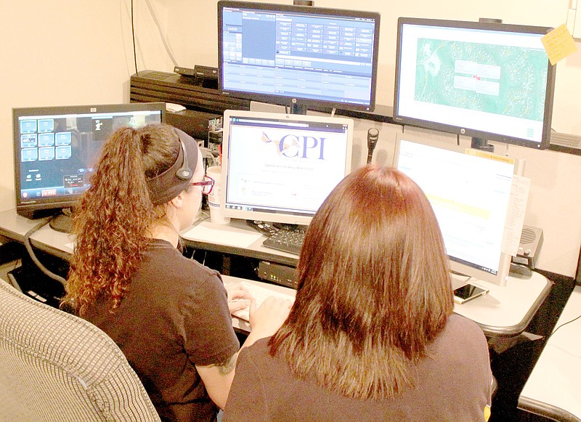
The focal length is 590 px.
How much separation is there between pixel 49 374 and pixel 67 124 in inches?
58.5

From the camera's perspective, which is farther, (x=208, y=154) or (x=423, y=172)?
(x=208, y=154)

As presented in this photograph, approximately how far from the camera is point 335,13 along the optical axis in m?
2.05

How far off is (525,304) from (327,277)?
3.29 ft

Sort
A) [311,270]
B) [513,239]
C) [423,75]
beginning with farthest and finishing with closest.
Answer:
[423,75]
[513,239]
[311,270]

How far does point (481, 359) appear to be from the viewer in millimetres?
1022

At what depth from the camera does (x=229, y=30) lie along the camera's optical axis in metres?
2.19

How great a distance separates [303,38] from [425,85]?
487 millimetres

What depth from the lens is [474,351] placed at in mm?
1018

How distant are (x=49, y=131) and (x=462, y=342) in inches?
64.3

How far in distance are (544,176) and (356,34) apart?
801 mm

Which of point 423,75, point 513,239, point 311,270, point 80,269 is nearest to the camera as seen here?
point 311,270

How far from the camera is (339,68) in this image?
2.12 m

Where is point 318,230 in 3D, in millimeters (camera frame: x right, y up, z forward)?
(47, -33, 997)

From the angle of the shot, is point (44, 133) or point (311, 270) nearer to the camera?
point (311, 270)

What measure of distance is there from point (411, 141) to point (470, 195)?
9.8 inches

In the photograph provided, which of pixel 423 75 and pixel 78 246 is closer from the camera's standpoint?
pixel 78 246

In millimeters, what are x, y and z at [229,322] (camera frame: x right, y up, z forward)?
(-140, -258, 1357)

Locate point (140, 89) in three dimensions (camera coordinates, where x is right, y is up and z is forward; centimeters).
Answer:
(-73, 59, 287)

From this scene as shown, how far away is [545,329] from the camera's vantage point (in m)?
2.12

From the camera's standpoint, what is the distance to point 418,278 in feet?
3.18

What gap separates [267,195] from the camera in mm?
2080

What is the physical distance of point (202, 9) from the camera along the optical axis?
321cm
